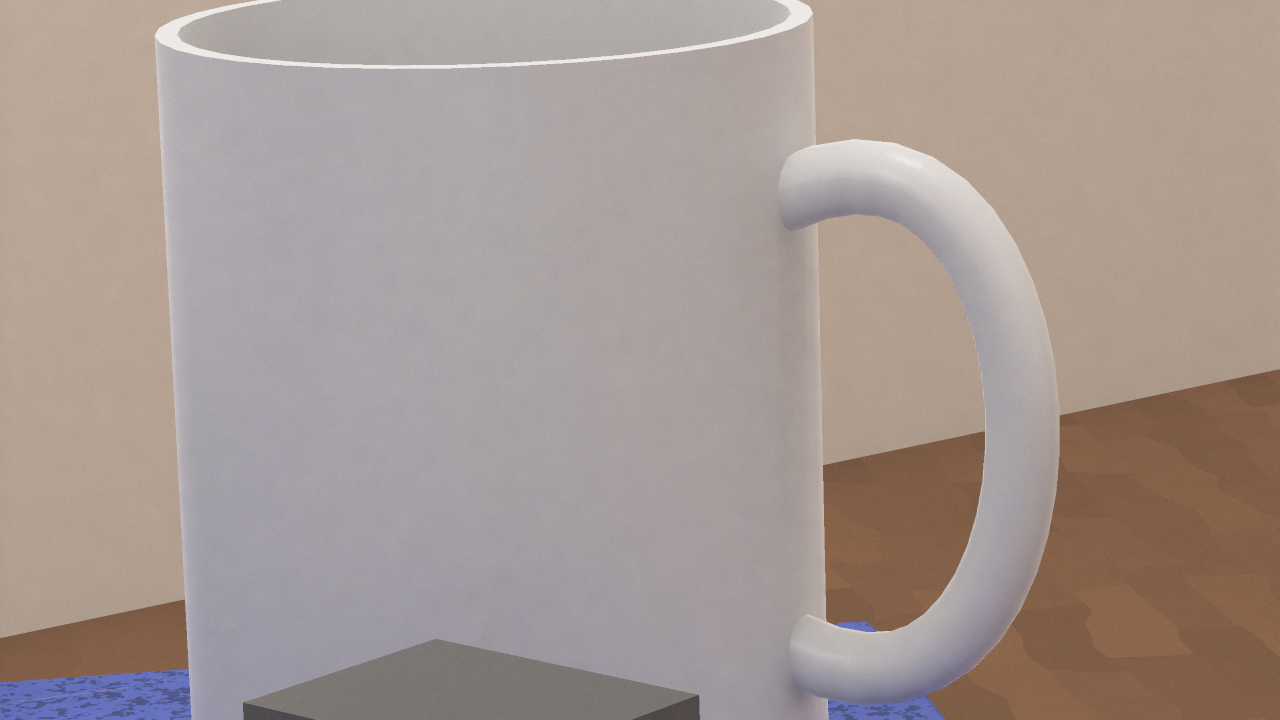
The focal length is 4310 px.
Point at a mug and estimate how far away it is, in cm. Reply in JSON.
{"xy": [549, 349], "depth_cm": 55.5}
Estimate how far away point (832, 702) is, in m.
0.66
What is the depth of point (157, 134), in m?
3.27
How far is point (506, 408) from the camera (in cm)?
55.5
